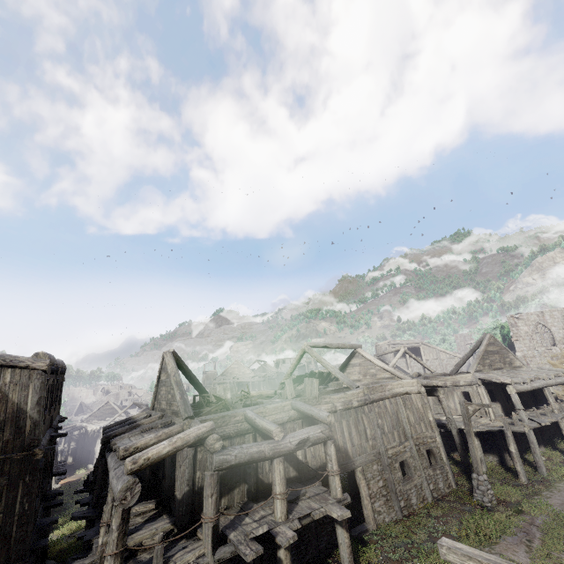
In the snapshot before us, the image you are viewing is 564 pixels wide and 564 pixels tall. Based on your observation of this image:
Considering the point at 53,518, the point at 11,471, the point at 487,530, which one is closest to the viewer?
the point at 11,471

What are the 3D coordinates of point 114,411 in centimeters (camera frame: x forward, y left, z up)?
(5378, 3202, -2479)

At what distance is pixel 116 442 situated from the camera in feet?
35.6

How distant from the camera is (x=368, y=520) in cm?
1261

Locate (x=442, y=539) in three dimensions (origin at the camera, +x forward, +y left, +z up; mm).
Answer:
(4109, -2344, -3756)

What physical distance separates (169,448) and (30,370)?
5412 millimetres

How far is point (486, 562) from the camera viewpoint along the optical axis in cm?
362

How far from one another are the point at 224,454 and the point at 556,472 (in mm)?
21542

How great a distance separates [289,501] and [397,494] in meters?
7.02

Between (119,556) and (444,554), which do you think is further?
(119,556)

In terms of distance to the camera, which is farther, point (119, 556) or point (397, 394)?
point (397, 394)

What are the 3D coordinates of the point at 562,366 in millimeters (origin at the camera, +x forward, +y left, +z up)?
(31844, -31694, -9503)

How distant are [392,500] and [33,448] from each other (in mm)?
14833

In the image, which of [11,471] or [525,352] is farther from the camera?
[525,352]

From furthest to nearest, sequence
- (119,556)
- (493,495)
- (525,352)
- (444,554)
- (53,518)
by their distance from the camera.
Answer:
(525,352) → (493,495) → (53,518) → (119,556) → (444,554)

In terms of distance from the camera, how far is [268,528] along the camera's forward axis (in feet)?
27.6

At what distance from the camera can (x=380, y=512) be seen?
42.6 feet

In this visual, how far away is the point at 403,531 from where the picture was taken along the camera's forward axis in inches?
481

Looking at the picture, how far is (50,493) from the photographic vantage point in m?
12.4

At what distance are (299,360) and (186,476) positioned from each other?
38.7ft

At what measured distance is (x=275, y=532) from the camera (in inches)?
323

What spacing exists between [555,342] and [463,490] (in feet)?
91.4

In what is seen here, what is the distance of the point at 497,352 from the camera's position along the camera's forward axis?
79.0 feet
